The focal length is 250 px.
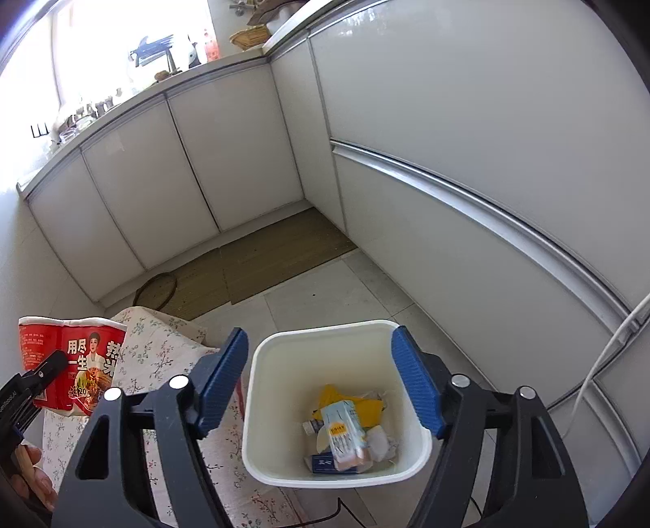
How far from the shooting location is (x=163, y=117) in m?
0.636

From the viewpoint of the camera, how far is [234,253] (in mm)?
1016

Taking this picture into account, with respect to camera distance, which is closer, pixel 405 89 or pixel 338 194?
pixel 405 89

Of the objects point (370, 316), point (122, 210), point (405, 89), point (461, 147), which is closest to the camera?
point (461, 147)

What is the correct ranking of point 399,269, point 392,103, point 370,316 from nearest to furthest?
point 392,103, point 399,269, point 370,316

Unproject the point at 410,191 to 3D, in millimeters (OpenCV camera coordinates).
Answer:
(158, -136, 406)

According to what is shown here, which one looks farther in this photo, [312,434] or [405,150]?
[312,434]

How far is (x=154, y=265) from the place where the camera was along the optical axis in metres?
0.935

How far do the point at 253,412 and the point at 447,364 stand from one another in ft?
1.482

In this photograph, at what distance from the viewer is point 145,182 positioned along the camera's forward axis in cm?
73.3

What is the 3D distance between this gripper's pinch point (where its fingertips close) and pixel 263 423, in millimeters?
257

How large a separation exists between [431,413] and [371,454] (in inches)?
15.14

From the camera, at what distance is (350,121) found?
46.5 cm

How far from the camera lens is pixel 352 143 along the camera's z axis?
1.664 ft

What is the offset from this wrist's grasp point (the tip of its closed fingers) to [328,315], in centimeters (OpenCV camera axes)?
(2.1, 9.5, 56.5)

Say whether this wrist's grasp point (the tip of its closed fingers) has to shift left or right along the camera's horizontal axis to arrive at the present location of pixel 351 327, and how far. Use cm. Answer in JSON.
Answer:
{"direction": "right", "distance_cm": 4.2}

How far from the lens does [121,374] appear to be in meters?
0.339

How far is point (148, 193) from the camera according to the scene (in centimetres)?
76.3

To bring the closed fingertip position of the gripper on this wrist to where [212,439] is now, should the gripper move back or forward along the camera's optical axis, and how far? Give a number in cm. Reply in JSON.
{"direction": "forward", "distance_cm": 12.3}

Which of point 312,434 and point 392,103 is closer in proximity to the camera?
point 392,103

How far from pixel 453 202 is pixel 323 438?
45.5 cm

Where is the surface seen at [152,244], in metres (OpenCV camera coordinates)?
(-0.710, -0.103, 0.881)

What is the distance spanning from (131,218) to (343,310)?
34.76 inches

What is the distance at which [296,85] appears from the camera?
0.598m

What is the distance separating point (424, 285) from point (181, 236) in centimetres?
92.9

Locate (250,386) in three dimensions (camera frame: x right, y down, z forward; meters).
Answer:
(-0.094, 0.157, 0.299)

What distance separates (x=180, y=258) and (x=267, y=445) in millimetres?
956
